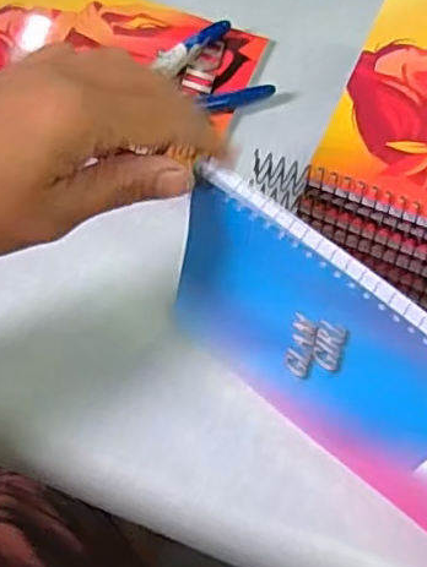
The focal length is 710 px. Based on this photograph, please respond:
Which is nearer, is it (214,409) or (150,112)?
(150,112)

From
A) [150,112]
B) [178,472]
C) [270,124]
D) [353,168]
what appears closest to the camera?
[150,112]

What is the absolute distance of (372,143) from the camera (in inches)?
13.16

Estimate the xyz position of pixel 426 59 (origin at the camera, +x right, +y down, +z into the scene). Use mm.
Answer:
(109, -116, 362)

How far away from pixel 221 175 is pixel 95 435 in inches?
6.68

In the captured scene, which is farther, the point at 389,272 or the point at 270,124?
the point at 270,124

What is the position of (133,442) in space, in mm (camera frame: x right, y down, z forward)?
(-42, 82, 371)

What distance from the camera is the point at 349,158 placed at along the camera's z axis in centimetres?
32.9

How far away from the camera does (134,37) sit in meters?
0.486

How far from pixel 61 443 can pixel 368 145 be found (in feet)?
0.706

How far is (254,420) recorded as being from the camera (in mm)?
376

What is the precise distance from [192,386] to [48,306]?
9.3cm

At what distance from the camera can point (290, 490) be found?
365 millimetres

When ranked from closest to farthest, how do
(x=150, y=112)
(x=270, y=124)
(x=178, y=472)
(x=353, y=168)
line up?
(x=150, y=112)
(x=353, y=168)
(x=178, y=472)
(x=270, y=124)

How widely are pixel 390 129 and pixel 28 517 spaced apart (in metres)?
0.352

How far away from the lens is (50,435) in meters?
0.370

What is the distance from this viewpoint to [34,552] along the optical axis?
47.5cm

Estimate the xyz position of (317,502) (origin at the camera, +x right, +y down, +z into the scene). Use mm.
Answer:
(50, 107, 364)

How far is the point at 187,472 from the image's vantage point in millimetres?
366

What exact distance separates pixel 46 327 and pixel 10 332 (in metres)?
0.020

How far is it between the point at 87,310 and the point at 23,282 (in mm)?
41

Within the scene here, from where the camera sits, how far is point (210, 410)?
37.6 centimetres
